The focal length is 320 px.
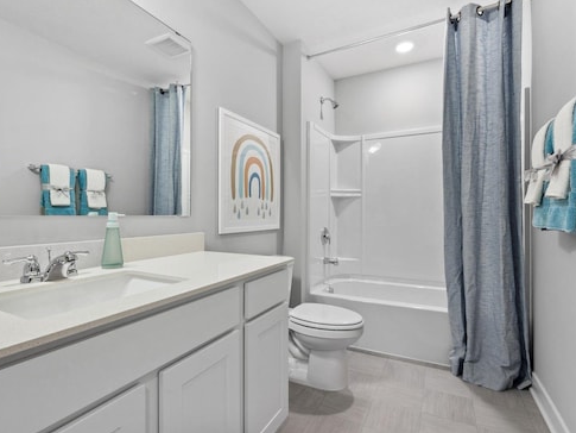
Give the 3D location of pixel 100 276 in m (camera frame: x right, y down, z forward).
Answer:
(-0.62, 0.20, 1.05)

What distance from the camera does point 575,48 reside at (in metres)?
1.34

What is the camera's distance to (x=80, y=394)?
62cm

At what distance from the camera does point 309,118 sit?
2710 mm

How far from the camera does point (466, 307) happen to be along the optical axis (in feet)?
6.64

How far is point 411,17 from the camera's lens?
2.27 metres

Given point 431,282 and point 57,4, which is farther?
point 431,282

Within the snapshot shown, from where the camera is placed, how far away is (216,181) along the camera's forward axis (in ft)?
6.15

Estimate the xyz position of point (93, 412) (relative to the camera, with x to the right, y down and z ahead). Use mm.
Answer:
(-391, 391, 645)

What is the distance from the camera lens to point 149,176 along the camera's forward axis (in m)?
1.43

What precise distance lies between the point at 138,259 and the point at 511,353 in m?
2.12

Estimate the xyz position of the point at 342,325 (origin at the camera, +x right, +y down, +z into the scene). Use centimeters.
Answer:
(31, 61, 181)

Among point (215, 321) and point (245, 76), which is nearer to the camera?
point (215, 321)

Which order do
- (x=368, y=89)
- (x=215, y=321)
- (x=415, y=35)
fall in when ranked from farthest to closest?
(x=368, y=89)
(x=415, y=35)
(x=215, y=321)

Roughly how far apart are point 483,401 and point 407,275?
126 cm

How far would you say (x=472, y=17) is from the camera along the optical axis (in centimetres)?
205

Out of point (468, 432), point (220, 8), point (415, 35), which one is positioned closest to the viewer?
point (468, 432)

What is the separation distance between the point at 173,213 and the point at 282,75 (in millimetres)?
1628

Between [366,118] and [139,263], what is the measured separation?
8.69 ft

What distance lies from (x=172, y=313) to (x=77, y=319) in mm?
241

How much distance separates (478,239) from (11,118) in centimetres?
235

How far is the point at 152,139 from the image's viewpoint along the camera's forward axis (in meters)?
1.43

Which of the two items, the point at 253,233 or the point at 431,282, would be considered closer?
the point at 253,233
